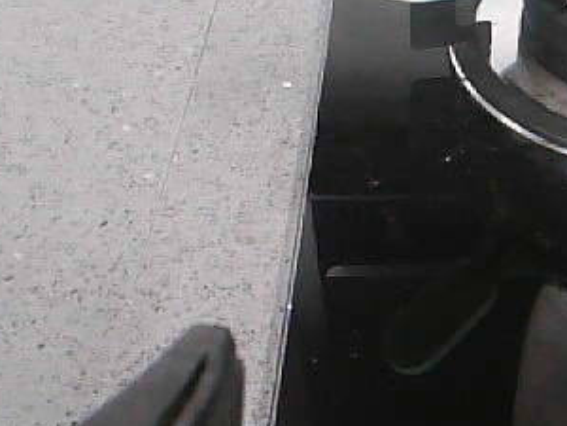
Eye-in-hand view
Q1. Find the depth of the point at 329,122. Answer in inches. Reply in plain English.
A1. Close to 16.0 in.

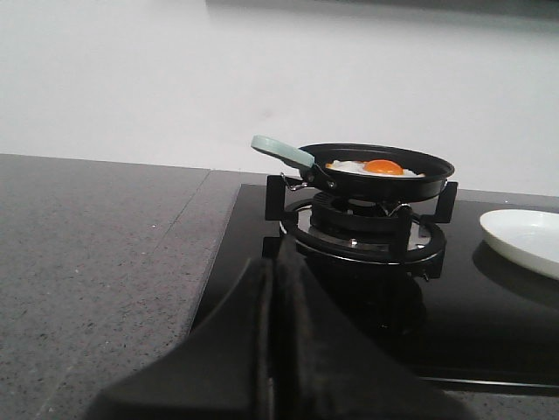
Q2. Find the depth of the point at 17,341. Answer in inches. Reply in plain English.
A2. Close to 10.5 in.

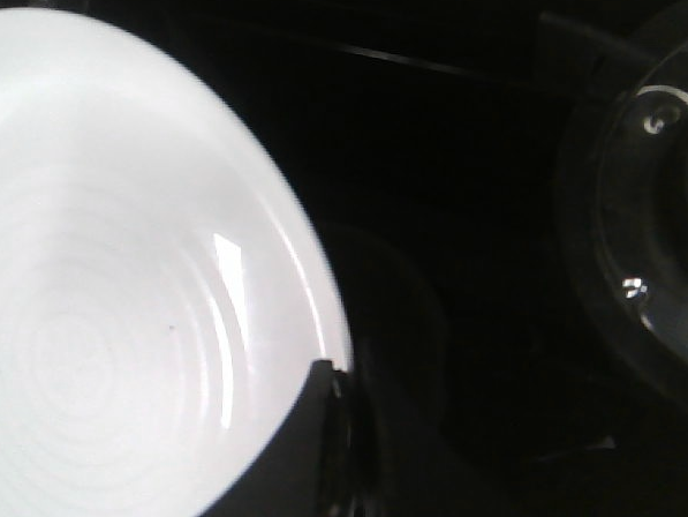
Q3. Find the depth of the point at 318,140. Answer in inches. Reply in plain English.
A3. Close to 10.3 in.

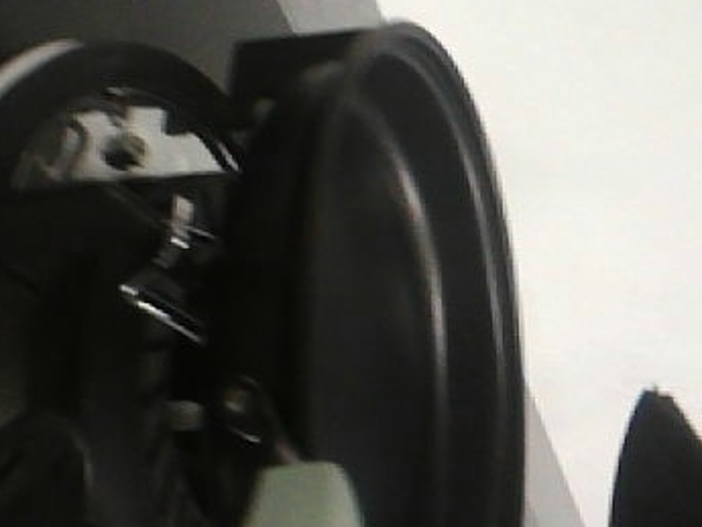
Q4. Find the depth of the point at 542,257. Answer in inches. Reply in plain English.
A4. Close to 26.8 in.

